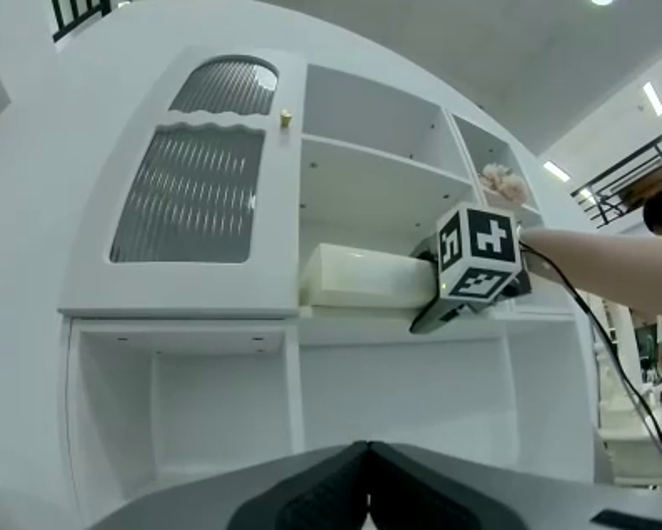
Compute the depth of the spot near (362, 279) in camera coordinates. Use a full sentence.
The camera is separated from the spot near (362, 279) by 11.7 in.
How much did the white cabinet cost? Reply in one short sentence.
I can't tell the cabinet's cost from the photo.
How far away from the viewer does the spot at pixel (516, 370) sit? Use a full sentence.
The distance between the lens and the spot at pixel (516, 370) is 22.9 in.
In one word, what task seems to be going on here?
Storing
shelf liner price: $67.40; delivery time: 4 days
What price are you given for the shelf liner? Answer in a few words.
$67.40
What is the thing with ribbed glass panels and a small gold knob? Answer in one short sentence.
It is a white cabinet door.
